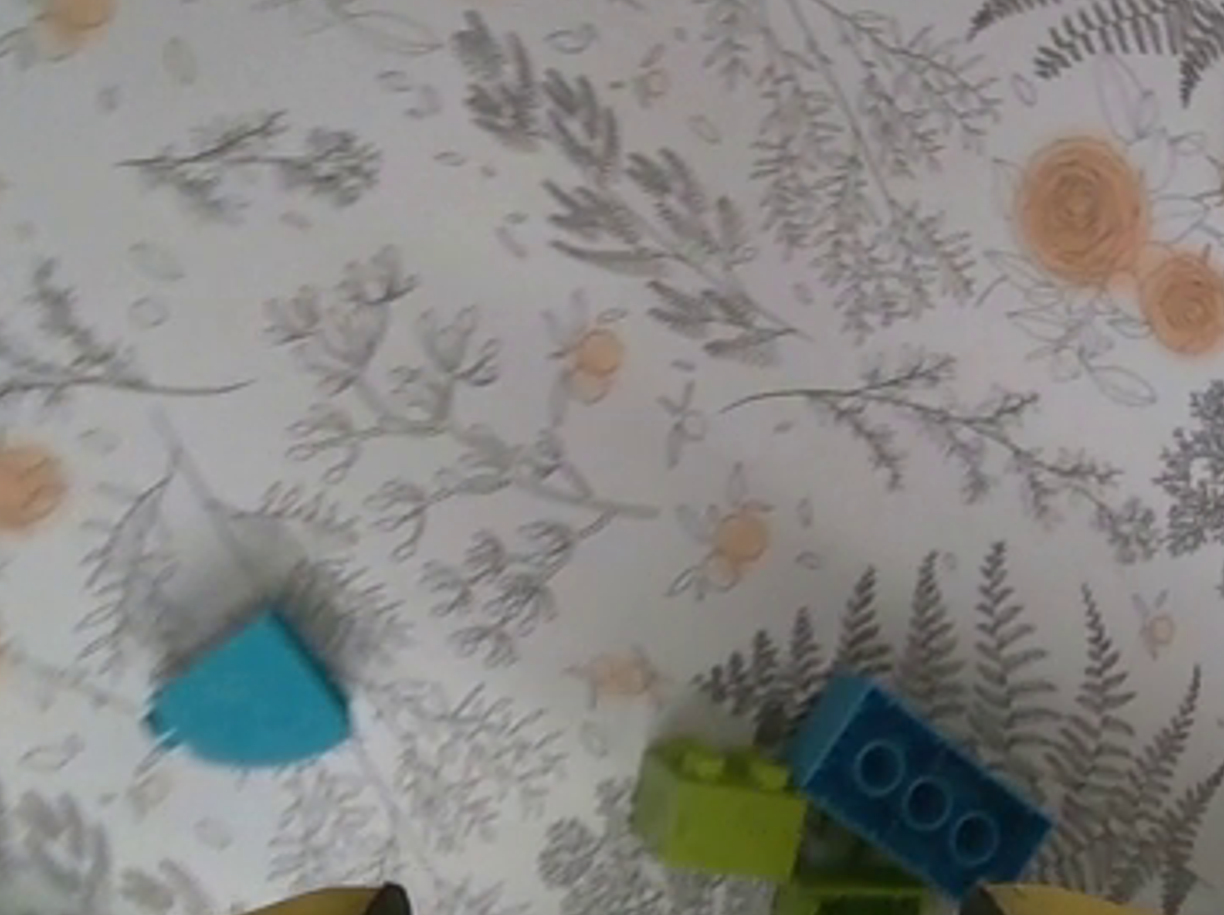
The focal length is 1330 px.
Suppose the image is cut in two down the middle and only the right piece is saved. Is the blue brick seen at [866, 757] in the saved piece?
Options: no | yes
yes
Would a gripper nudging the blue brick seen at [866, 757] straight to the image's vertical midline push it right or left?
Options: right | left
left
